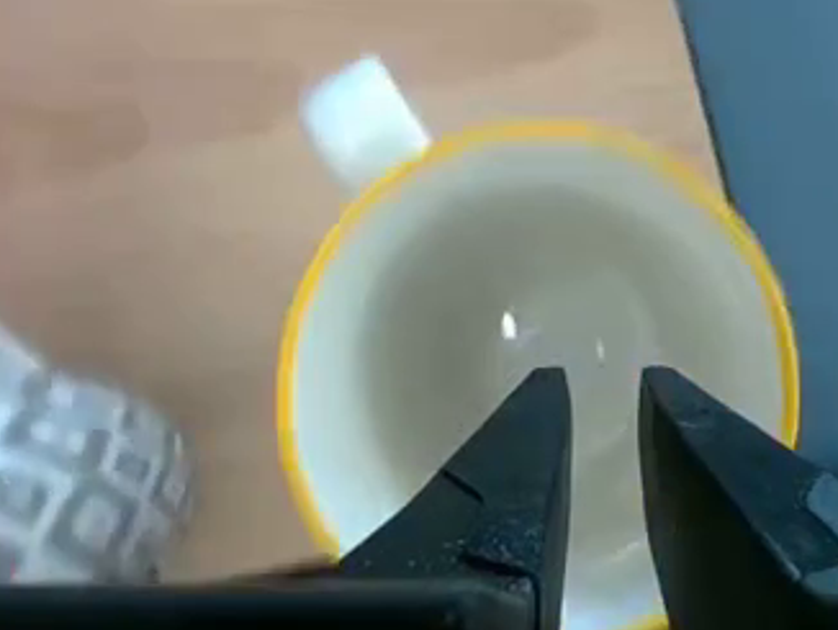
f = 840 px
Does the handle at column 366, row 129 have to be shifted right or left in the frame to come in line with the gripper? Right.
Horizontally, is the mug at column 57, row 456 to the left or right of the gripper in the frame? Left.
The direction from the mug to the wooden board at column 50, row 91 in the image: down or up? Up.
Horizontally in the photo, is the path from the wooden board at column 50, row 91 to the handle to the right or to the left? Right.
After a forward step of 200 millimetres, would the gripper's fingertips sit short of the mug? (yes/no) No.
